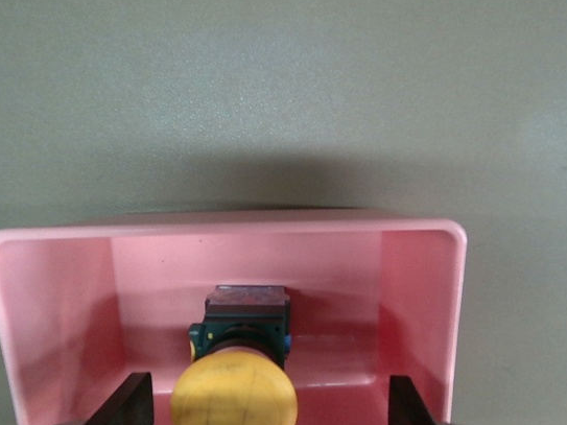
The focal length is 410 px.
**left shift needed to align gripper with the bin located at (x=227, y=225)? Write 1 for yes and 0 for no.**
1

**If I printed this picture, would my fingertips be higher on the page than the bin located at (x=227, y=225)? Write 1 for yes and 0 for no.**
0

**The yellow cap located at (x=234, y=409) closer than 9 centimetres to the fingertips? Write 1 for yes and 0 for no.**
1

